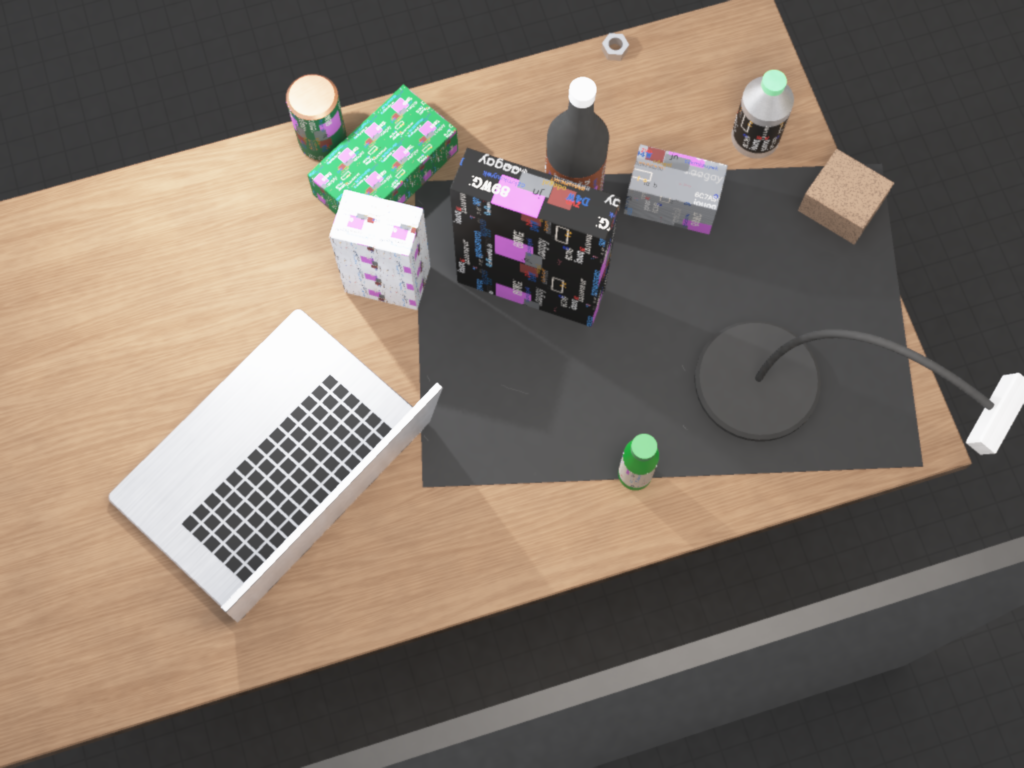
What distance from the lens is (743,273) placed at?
1931 mm

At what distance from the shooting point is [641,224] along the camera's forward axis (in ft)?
6.41

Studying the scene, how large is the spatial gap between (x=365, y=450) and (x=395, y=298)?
20.3 cm

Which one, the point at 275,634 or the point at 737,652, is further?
the point at 275,634

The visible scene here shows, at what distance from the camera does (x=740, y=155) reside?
1.99 metres

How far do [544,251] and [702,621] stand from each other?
924mm

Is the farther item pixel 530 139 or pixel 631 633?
pixel 631 633

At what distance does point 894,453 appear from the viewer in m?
1.85

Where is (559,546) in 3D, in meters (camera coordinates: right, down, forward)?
(0.059, 0.201, 1.817)

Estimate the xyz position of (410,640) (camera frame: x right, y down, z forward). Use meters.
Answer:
(-0.124, 0.313, 1.788)

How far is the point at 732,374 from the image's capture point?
1.87 meters

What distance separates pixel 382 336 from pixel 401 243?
0.19 m

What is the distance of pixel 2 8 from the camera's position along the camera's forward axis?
2.78m

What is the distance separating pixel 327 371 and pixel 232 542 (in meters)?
0.25

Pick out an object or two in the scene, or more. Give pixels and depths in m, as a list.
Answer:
- nut (615, 53): 2.016 m

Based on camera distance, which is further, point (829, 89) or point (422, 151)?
point (829, 89)

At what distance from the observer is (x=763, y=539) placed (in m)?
2.46

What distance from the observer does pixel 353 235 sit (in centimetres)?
175.1
